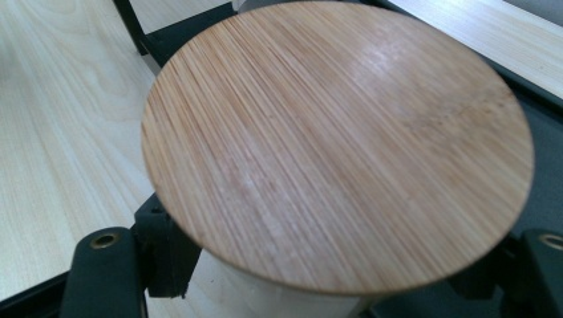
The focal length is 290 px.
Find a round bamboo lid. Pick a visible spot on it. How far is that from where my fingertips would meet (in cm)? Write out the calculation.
Where the fingertips would meet: pixel (303, 175), depth: about 11.2 cm
Round bamboo lid: pixel (339, 145), depth: about 6.4 cm
Ahead = object depth - fingertip depth = 6.4 - 11.2 = -4.8 cm
Right of the fingertips: about 0.4 cm
Down from the fingertips: about -1.0 cm
Total distance = sqrt(ahead^2 + right^2 + down^2) = sqrt((-4.8)^2 + 0.4^2 + (-1.0)^2) = 4.9 cm
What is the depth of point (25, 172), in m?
0.178
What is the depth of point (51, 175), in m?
0.177
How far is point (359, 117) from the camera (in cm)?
6.8
